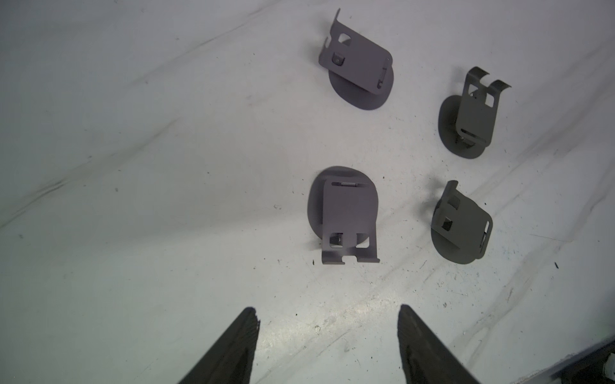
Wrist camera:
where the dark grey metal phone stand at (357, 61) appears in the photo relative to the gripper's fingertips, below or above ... above
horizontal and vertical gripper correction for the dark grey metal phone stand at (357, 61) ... 4 centimeters to the right, then 10 centimeters up
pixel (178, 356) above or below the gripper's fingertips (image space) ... below
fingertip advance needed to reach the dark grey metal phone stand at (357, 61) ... 22 centimeters
